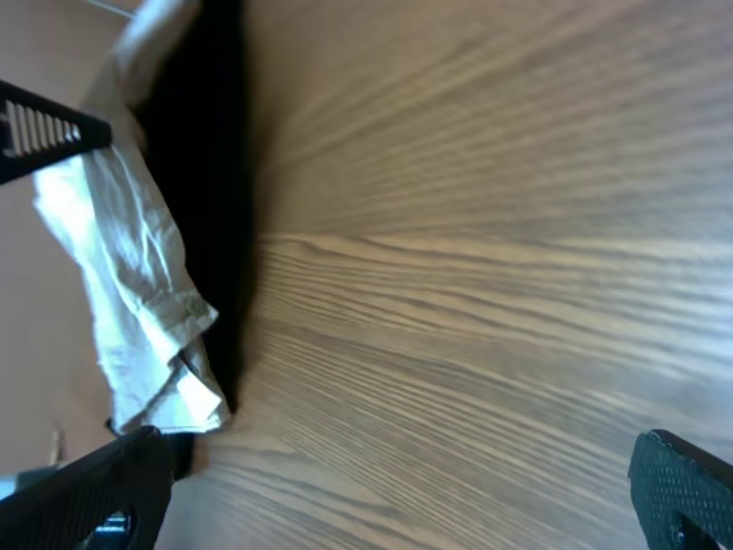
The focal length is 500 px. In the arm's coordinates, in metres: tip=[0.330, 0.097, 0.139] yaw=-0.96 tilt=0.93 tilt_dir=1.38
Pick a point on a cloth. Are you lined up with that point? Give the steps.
Cloth: pixel (101, 207)
Going straight down, the gripper lands at: (652, 408)
Gap right in the image: about -0.326 m
Gap up in the image: about 0.128 m
Image right, in the arm's axes = (cos(yaw), sin(yaw)) = (cos(-0.96), sin(-0.96)) = (0.574, -0.819)
Image up, in the arm's axes = (-sin(yaw), cos(yaw)) = (0.819, 0.574)
Move = gap right * image right + gap up * image up = -0.326 * (0.574, -0.819) + 0.128 * (0.819, 0.574) = (-0.082, 0.340) m
Target = tip + move = (0.330, 0.097) + (-0.082, 0.340) = (0.248, 0.437) m
Length of the move = sqrt((-0.082)^2 + 0.340^2) = 0.350 m
Lined up (within 0.02 m)? 0.350 >= 0.02, so no
